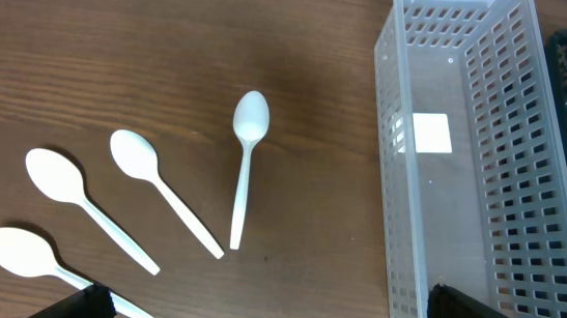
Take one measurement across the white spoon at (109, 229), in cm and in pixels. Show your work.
True size ≈ 17.4 cm
Endpoints: (30, 150), (155, 275)
Size in the image = √((155 - 30)² + (275 - 150)²) = 177 px
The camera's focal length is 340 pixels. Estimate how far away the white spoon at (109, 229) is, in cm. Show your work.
Depth = focal length · true size / size in the image = 340 · 17.4 / 177 = 33.4 cm
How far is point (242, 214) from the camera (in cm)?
33.4
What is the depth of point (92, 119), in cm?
34.8
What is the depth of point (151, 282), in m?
0.316
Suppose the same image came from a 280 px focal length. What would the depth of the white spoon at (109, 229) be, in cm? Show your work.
Depth = focal length · true size / size in the image = 280 · 17.4 / 177 = 27.5 cm
